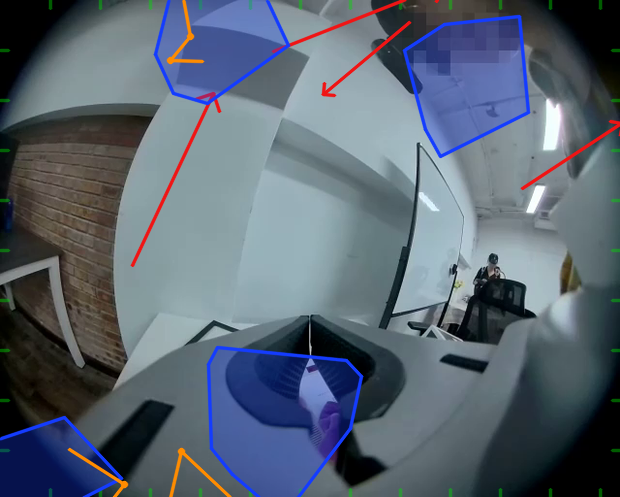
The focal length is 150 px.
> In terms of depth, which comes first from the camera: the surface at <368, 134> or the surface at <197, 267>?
surface at <197, 267>
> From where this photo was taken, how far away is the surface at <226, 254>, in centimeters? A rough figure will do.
38
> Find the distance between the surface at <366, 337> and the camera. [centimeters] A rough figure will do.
7
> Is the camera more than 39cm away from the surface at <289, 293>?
Yes.
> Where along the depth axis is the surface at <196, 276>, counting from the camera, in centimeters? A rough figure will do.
35
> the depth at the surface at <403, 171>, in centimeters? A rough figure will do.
73
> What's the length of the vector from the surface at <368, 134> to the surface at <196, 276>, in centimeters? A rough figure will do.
90
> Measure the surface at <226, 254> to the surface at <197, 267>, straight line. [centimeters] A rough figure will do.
9
